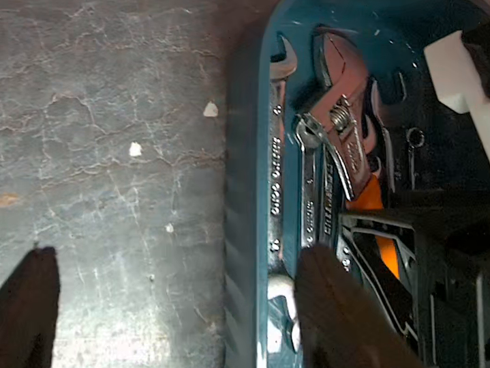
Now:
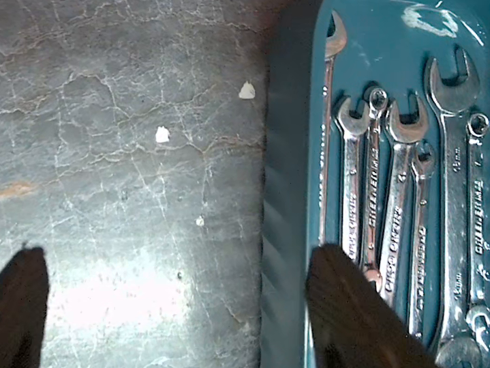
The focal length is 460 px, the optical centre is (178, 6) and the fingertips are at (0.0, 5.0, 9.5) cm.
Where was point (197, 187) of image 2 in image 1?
[167, 197]
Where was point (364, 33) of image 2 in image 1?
[312, 57]
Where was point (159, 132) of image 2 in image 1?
[133, 147]
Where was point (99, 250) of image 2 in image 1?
[79, 255]
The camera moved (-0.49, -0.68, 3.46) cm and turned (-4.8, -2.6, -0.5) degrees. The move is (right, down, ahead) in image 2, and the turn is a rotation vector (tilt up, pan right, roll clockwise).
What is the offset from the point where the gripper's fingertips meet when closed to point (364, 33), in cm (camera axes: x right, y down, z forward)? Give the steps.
In image 1: (312, 57)
Lens distortion: small
Without the rotation = (312, 57) rotated by (4.8, 2.6, 0.5) degrees = (334, 20)
Shift in x = 334 − 364 = -30 px
Pixels from centre = 334 − 178 = 156 px
Depth = (focal length × move right − pixels from centre × move ahead) / shift = (460 × (-0.49) − 156 × 3.46) / (-30) = (-225.4 − 539.76) / (-30) = -765.16 / (-30) = 25.5 cm
Right of the camera = (x − centre x) × depth / focal length = (364 − 178) × 25.5 / 460 = 10.3 cm
Down from the camera = (y − centre y) × depth / focal length = (33 − 6) × 25.5 / 460 = 1.5 cm
Offset = (right, down, depth) − fingertips = (10.3, 1.5, 25.5) − (0.0, 5.0, 9.5) = (10.3, -3.5, 16.0) cm
Would the fingertips close on that exact spot? no
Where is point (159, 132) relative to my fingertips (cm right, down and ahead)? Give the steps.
In image 1: (133, 147)
Lens distortion: small, but non-square pixels can throw off triangulation
Estimated depth ≈ 22.4 cm
Right of the camera ≈ -0.9 cm
Down from the camera ≈ 5.7 cm
Offset = (right, down, depth) − fingertips = (-0.9, 5.7, 22.4) − (0.0, 5.0, 9.5) = (-0.9, 0.7, 12.9) cm
Would the fingertips close on that exact spot? no
